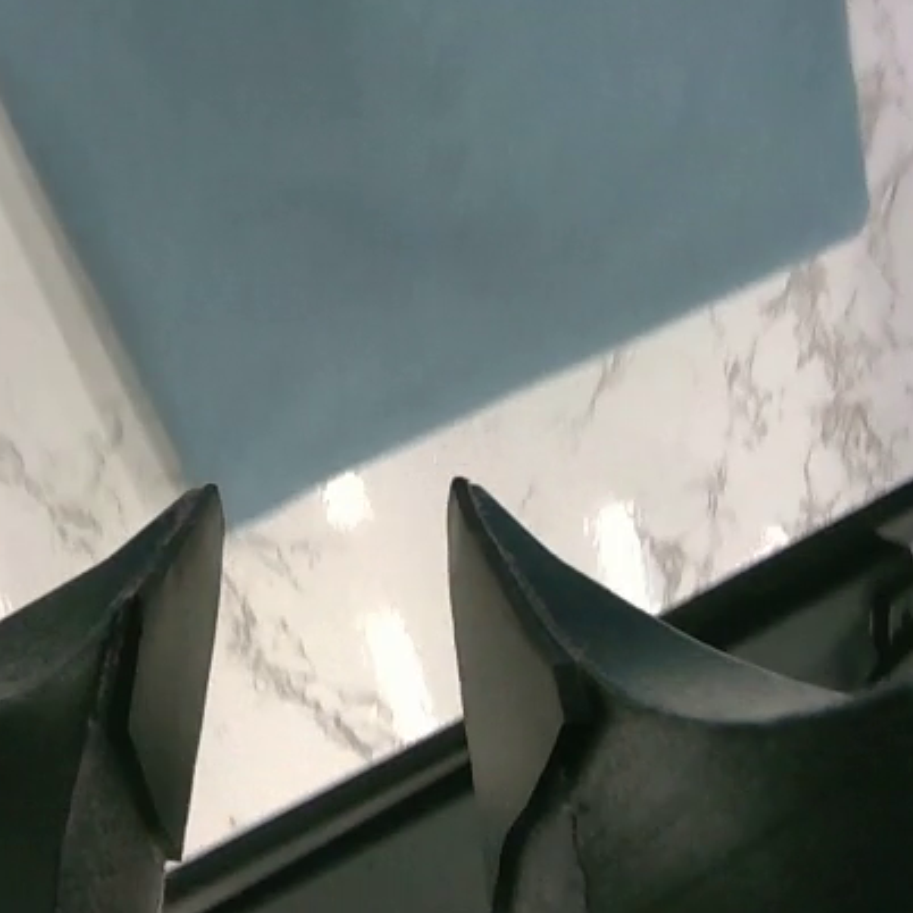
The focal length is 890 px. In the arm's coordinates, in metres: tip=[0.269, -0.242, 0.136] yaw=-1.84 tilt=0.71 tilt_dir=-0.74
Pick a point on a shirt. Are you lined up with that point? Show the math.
Shirt: at (396, 144)
Spot straight below the gripper: (190, 364)
Gap right in the picture ≈ 0.063 m
Gap up in the picture ≈ 0.060 m
Picture right, in the arm's axes = (cos(yaw), sin(yaw)) = (cos(-1.84), sin(-1.84)) = (-0.266, -0.964)
Picture up, in the arm's axes = (-sin(yaw), cos(yaw)) = (0.964, -0.266)
Move = gap right * picture right + gap up * picture up = 0.063 * (-0.266, -0.964) + 0.060 * (0.964, -0.266) = (0.041, -0.077) m
New position = tip + move = (0.269, -0.242) + (0.041, -0.077) = (0.310, -0.319) m
Length of the move = sqrt(0.041^2 + (-0.077)^2) = 0.087 m
Lined up (within 0.02 m)? 0.087 >= 0.02, so no
